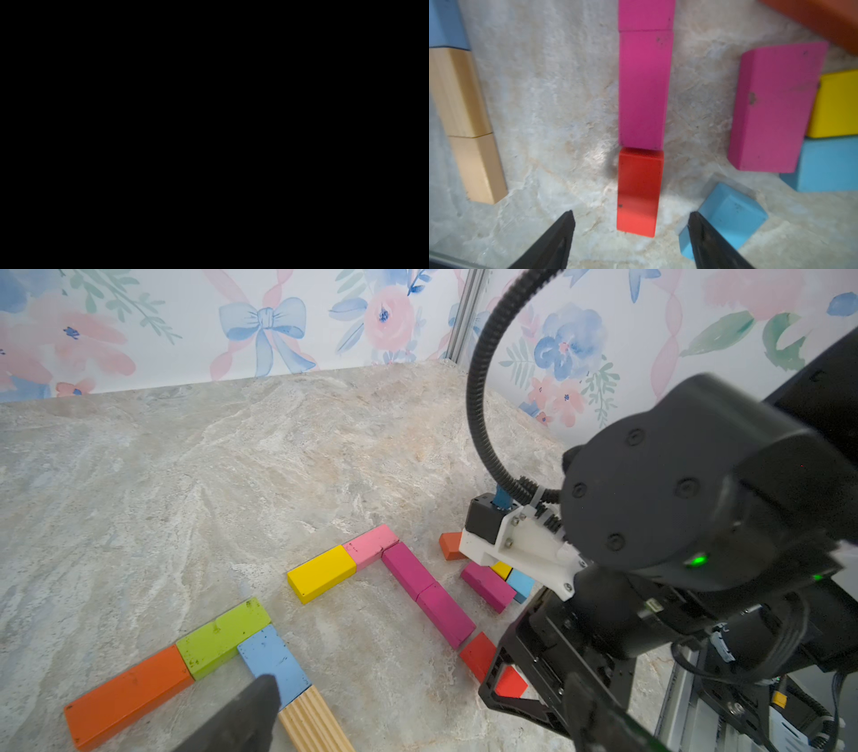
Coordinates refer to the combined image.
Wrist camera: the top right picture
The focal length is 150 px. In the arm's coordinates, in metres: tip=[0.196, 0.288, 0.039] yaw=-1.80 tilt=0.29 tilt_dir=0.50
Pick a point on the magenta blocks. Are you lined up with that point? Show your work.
Magenta blocks: at (644, 89)
Where the gripper would land: (638, 207)
Error right in the picture ≈ 0.002 m
Error up in the picture ≈ 0.074 m
Picture right, in the arm's axes = (cos(yaw), sin(yaw)) = (cos(-1.80), sin(-1.80)) = (-0.227, -0.974)
Picture up, in the arm's axes = (-sin(yaw), cos(yaw)) = (0.974, -0.227)
Move = error right × picture right + error up × picture up = 0.002 × (-0.227, -0.974) + 0.074 × (0.974, -0.227) = (0.072, -0.019) m
Goal = tip + move = (0.196, 0.288) + (0.072, -0.019) = (0.268, 0.269) m
Length of the move = √(0.072² + (-0.019)²) = 0.074 m
Lined up (within 0.02 m)? 0.074 ≥ 0.02, so no
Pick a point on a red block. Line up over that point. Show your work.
Red block: at (639, 188)
Where the gripper would land: (638, 207)
Error right in the picture ≈ 0.000 m
Error up in the picture ≈ 0.013 m
Picture right, in the arm's axes = (cos(yaw), sin(yaw)) = (cos(-1.80), sin(-1.80)) = (-0.227, -0.974)
Picture up, in the arm's axes = (-sin(yaw), cos(yaw)) = (0.974, -0.227)
Move = error right × picture right + error up × picture up = 0.000 × (-0.227, -0.974) + 0.013 × (0.974, -0.227) = (0.013, -0.003) m
Goal = tip + move = (0.196, 0.288) + (0.013, -0.003) = (0.209, 0.285) m
Length of the move = √(0.013² + (-0.003)²) = 0.013 m
Lined up to begin with (within 0.02 m)? 0.013 < 0.02, so yes
